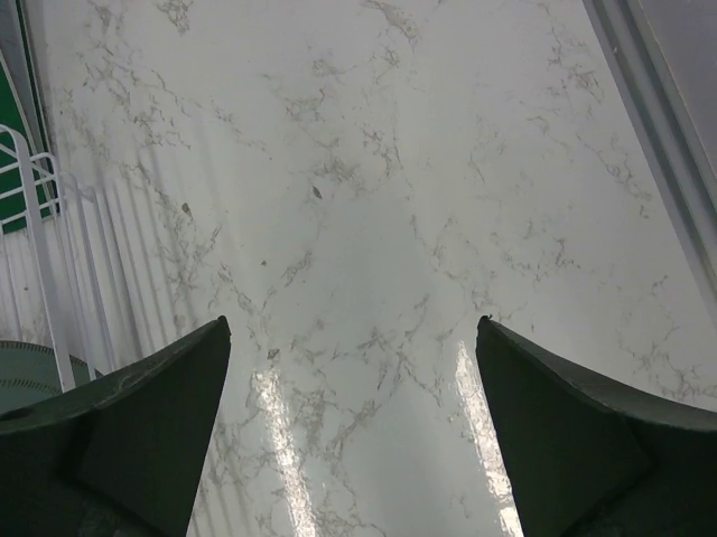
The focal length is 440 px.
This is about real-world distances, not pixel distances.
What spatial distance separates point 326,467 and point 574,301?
250 mm

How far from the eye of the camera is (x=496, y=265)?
0.372 m

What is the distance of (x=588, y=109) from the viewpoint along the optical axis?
375 millimetres

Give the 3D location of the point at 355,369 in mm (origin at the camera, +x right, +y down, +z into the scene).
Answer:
(-1, 87, 379)

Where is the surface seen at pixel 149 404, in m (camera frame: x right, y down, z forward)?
(-0.044, 0.029, 0.093)

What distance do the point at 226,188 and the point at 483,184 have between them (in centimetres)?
23.6

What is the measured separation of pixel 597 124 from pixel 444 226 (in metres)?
0.157

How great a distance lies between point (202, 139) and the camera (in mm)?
425

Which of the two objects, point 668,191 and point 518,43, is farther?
point 518,43

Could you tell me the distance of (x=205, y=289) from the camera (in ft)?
1.334

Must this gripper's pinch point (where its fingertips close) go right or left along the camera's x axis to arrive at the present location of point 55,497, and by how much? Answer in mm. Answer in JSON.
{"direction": "left", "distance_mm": 43}

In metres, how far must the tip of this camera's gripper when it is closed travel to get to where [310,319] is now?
0.244

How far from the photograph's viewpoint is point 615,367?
0.350 meters

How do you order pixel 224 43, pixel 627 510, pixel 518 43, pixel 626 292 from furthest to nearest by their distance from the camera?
pixel 224 43 → pixel 518 43 → pixel 626 292 → pixel 627 510

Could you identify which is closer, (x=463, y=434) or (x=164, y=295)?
(x=463, y=434)

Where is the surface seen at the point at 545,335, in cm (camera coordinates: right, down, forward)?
(15.5, 5.4, 36.0)

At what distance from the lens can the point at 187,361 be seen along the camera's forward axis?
0.113 metres

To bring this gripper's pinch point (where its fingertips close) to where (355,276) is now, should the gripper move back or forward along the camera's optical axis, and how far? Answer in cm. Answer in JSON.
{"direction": "forward", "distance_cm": 23.9}

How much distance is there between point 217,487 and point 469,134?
1.259ft

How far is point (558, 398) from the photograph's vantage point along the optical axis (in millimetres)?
89

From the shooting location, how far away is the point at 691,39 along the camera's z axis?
0.378m

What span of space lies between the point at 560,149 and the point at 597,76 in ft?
0.240

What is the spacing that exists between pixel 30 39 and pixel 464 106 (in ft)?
1.523

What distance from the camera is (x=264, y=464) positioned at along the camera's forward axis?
38.1cm

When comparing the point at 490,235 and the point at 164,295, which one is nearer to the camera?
the point at 490,235

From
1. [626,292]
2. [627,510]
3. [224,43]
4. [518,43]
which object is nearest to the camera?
[627,510]

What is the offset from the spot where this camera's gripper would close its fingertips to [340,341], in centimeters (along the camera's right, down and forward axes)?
(-1.2, 4.2, 23.4)
